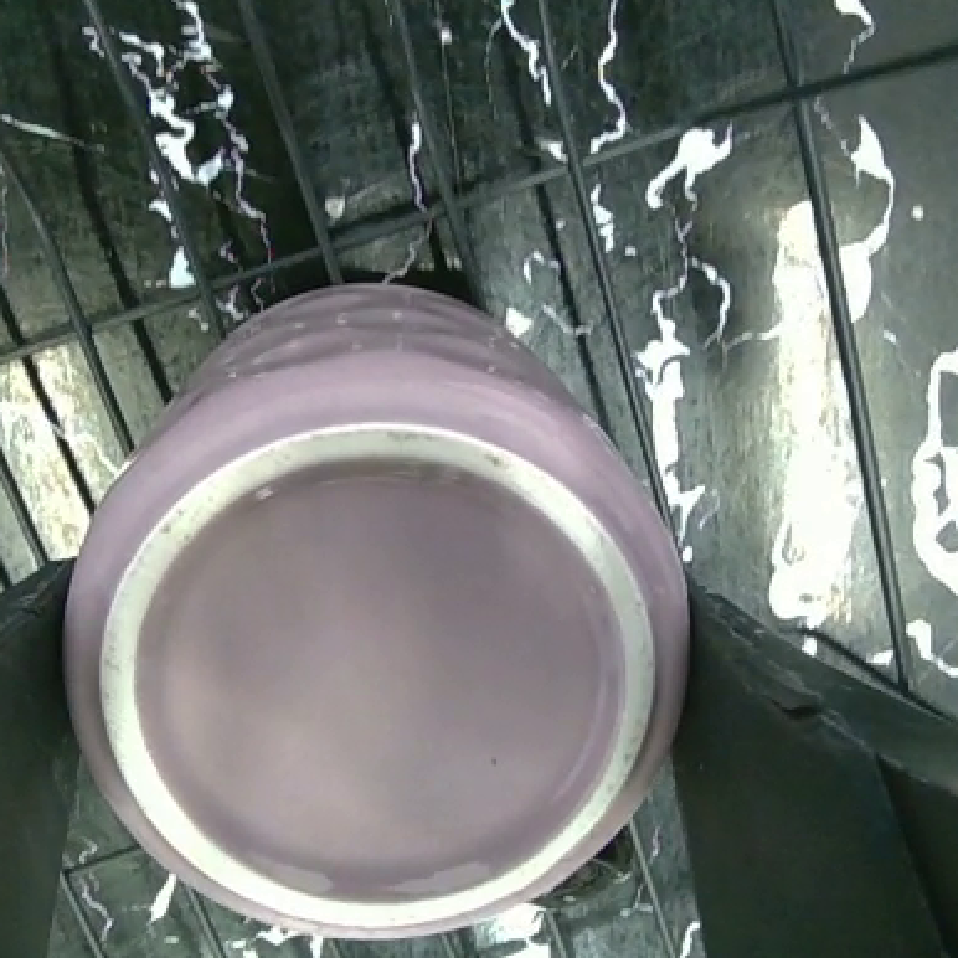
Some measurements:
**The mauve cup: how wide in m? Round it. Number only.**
0.08

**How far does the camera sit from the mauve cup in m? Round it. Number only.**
0.12

